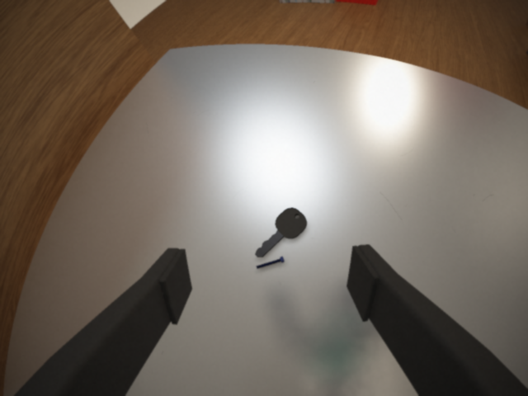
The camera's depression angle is 60°.
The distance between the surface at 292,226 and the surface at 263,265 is 3.9 cm.
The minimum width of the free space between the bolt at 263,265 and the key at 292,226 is 0.5 cm.
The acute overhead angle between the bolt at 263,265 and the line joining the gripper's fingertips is 14°.
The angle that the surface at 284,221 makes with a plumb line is 90°.
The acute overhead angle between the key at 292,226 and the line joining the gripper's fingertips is 40°.
